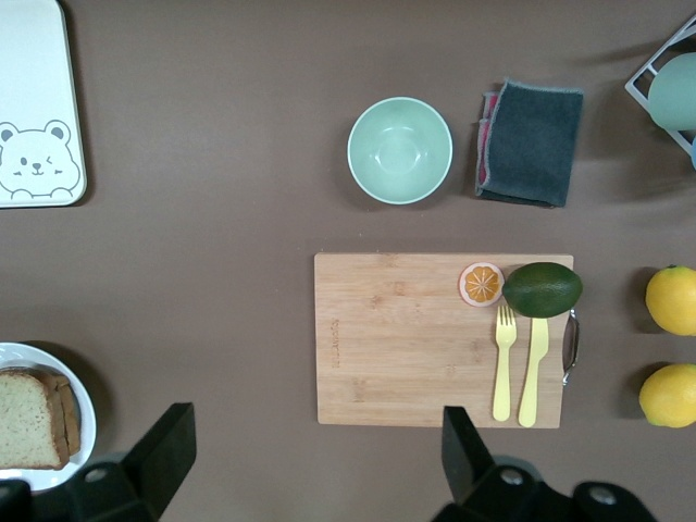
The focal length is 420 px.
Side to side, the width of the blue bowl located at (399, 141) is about twelve centimetres.
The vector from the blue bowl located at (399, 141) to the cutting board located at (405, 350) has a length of twenty-seven centimetres.
